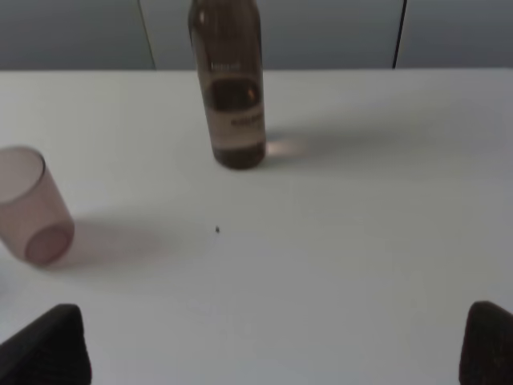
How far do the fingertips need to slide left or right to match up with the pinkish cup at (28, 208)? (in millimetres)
left by 183
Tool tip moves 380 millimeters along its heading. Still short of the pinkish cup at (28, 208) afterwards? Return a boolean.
False
